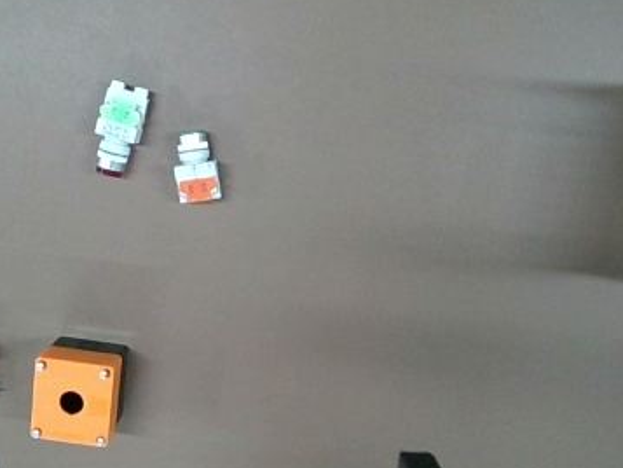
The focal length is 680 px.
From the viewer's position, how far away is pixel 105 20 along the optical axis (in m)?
0.59

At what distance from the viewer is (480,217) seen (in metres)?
0.64

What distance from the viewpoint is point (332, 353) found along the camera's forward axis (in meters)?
0.65

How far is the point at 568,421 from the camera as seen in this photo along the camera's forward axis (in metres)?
0.68

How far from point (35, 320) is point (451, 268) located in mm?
400

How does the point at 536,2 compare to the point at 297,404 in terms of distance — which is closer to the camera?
the point at 536,2

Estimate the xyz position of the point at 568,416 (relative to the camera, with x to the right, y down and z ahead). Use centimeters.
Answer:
(24.5, 17.5, 67.6)

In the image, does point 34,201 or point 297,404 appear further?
point 297,404

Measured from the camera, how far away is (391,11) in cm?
60.9

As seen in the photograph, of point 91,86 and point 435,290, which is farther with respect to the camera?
point 435,290

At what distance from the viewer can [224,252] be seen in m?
0.63

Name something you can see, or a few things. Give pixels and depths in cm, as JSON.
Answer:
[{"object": "red button", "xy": [121, 124], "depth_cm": 58.6}]

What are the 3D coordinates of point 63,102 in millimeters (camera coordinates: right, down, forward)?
(-228, -122, 603)

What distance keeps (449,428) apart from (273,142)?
324mm

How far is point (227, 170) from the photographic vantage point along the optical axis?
0.62 metres

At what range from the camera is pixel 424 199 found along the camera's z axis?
0.64 m

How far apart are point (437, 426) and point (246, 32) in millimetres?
414

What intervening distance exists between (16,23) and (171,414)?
0.40 m
